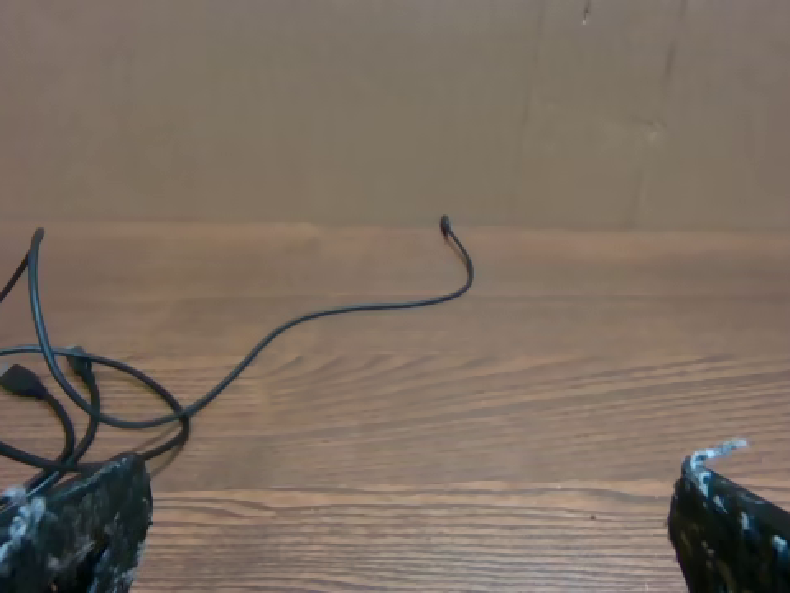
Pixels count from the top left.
Relative to my fingertips, how far to the side is the small plug @ (17, 379)? Reply in plain English.
To line the gripper up with the small plug @ (17, 379), it needs to move 269 mm left.
find the forward offset of the small plug @ (17, 379) from the fingertips along the approach axis
Reply in plain English.
The fingertips would come level with the small plug @ (17, 379) after a forward move of 223 mm.
